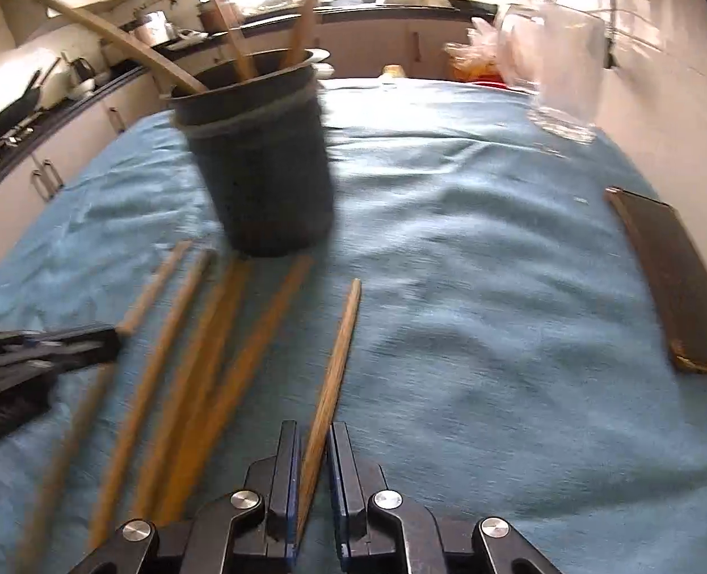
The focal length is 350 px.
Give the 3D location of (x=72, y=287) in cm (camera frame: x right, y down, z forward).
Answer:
(-21.0, -0.8, 20.2)

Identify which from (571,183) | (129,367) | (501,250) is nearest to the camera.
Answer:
(129,367)

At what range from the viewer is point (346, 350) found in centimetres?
15.1

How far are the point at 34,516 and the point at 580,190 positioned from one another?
0.423 m

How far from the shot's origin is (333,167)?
25.8cm

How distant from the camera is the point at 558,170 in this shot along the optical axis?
9.85 inches

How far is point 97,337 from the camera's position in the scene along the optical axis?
135 millimetres

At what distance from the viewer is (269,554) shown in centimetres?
5.4

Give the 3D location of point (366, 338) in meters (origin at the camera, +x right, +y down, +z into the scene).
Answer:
(0.006, 0.023, 0.155)

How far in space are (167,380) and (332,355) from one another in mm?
81

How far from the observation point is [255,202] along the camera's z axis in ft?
0.551

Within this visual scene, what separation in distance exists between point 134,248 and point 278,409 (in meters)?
0.177

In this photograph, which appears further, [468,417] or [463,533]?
[468,417]

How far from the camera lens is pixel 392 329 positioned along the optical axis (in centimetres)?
15.7

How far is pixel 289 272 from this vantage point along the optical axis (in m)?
0.187

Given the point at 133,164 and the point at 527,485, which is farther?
the point at 133,164

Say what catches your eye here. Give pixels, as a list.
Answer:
- dark flat case [677,285]
- clear glass jar [560,67]

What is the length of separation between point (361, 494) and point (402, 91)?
0.437 m
